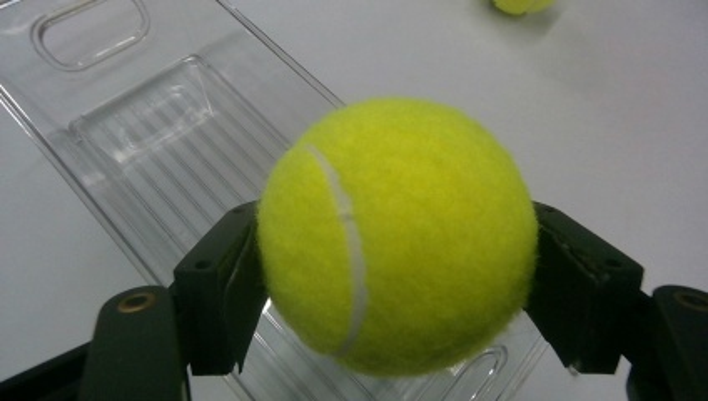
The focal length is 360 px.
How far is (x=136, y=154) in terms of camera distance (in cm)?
21.5

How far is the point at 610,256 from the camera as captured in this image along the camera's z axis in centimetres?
7.0

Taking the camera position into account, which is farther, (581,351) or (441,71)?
(441,71)

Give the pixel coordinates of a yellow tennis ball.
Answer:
(398, 233)

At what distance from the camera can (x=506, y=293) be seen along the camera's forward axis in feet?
0.232

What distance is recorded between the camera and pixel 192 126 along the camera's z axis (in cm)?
22.6

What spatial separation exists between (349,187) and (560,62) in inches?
11.26

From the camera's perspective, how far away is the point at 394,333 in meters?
0.067

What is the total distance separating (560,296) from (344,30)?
0.809 ft

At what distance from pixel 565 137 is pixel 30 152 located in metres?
0.338

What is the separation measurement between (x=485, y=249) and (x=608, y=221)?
214mm

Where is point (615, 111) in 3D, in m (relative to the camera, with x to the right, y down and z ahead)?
(0.192, -0.066, 0.265)

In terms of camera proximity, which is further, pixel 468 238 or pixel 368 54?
pixel 368 54

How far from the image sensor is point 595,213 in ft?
0.759

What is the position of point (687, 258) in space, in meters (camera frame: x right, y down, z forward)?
(0.209, 0.036, 0.226)

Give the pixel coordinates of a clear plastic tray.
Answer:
(157,126)

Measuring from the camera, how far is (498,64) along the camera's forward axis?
0.271 metres

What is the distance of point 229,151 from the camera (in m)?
0.222

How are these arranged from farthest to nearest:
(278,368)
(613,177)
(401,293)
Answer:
1. (613,177)
2. (278,368)
3. (401,293)
